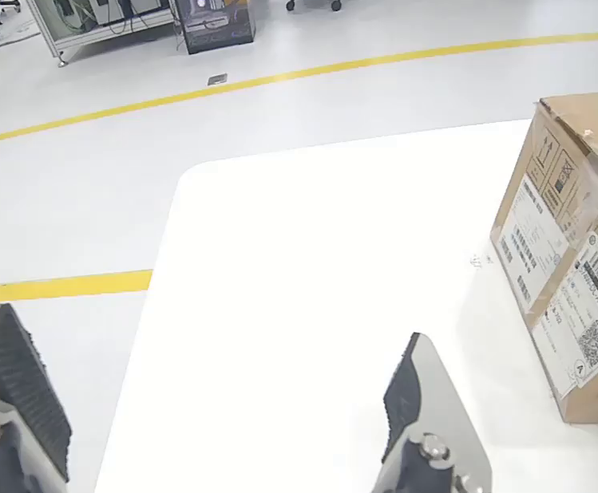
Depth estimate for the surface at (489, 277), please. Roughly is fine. 0.45 metres
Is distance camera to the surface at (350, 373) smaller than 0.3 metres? no
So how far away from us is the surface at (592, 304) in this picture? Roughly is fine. 0.33 metres
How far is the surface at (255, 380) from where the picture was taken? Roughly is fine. 0.36 metres
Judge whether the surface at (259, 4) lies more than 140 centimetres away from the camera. yes
